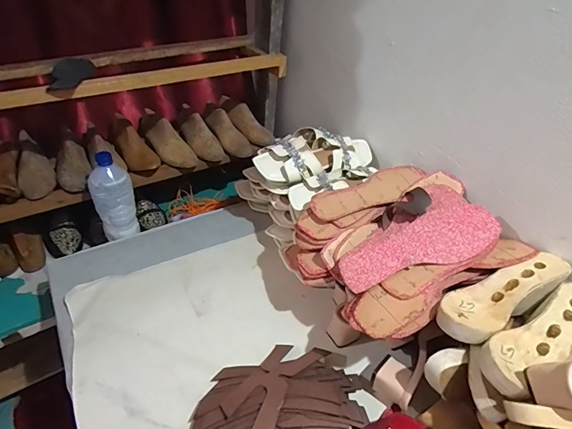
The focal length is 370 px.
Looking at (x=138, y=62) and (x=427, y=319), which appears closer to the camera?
(x=427, y=319)

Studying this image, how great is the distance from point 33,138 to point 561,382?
3.932ft

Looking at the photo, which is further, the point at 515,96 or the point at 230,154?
the point at 230,154

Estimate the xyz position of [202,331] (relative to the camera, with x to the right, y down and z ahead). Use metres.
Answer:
(-0.153, 0.214, 0.682)

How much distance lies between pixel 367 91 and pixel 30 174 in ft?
2.60

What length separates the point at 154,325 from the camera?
68.3 centimetres

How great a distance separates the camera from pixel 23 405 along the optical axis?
120.4 centimetres

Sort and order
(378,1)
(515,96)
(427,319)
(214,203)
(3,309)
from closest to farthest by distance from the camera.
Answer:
(427,319) < (515,96) < (378,1) < (3,309) < (214,203)

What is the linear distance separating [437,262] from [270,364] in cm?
31.6

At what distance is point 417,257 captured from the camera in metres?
0.58

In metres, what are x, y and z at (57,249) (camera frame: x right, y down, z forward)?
(-0.583, 0.089, 0.954)

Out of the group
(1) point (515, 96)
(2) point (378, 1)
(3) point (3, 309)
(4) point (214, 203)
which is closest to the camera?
(1) point (515, 96)

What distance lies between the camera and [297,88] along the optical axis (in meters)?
1.23

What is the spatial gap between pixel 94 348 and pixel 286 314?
34.1 cm

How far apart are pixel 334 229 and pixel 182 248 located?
370 mm

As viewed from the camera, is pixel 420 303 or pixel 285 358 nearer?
pixel 420 303

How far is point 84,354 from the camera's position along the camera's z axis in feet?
2.05

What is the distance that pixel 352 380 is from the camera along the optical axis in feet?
1.99

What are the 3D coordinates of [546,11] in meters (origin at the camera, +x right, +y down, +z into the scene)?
(0.365, -0.285, 0.524)

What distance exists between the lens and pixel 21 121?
942 mm

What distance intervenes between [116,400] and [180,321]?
0.16m

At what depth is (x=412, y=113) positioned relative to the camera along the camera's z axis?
2.592 ft

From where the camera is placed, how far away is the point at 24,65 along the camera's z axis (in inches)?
31.94
